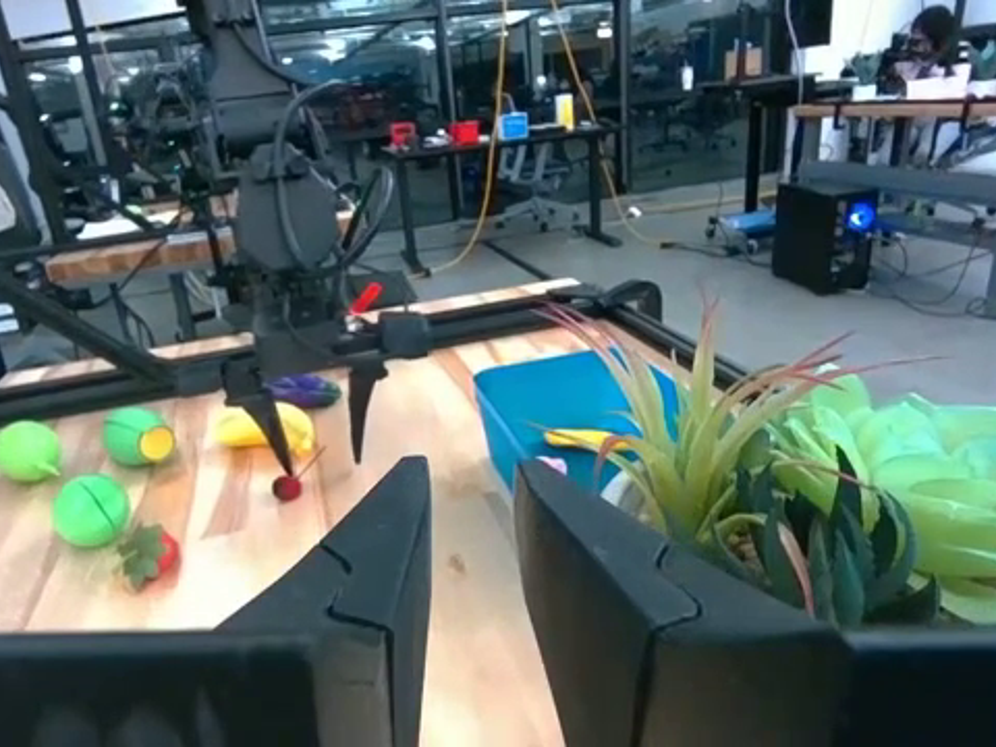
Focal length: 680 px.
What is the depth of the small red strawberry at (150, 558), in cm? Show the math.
Real size ≈ 3.4 cm
Edge pixels: (133, 530), (161, 576)
Size in the image = √((161 - 133)² + (576 - 530)²) = 54 px
Distance = focal length × real size / size in the image = 680 × 3.4 / 54 = 42.8 cm
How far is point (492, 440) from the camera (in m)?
0.49
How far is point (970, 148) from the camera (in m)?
3.01
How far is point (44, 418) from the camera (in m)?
0.70
